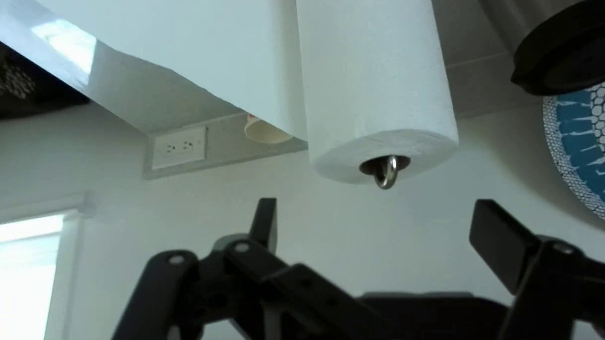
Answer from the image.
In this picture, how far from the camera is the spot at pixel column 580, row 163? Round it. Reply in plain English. Approximately 20 inches.
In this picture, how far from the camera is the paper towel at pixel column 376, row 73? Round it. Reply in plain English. Approximately 11 inches.
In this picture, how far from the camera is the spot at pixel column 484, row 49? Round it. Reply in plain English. Approximately 24 inches.
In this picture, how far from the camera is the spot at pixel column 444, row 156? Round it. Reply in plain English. Approximately 12 inches.
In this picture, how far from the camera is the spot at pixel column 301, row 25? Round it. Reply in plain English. Approximately 13 inches.
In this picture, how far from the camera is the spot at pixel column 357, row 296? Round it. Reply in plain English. Approximately 23 inches.
